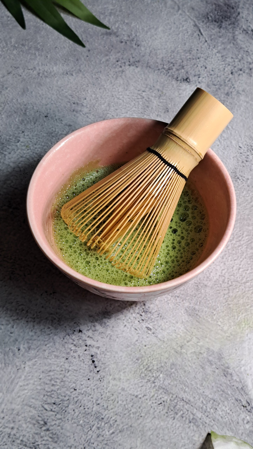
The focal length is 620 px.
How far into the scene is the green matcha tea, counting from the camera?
36 cm
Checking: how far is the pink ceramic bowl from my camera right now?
38 cm
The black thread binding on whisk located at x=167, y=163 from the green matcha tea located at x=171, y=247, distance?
5 cm
